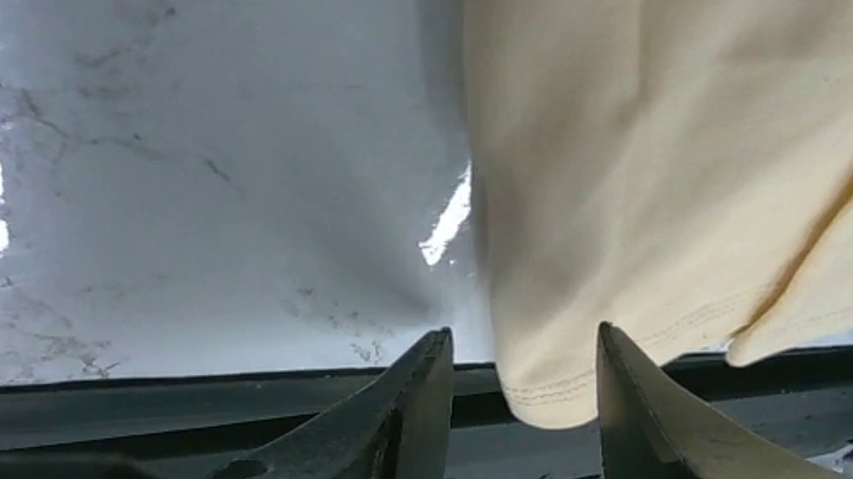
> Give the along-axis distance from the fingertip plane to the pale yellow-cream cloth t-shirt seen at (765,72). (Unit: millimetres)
10 millimetres.
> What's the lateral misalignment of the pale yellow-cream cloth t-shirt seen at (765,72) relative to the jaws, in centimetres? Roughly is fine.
4 centimetres right.
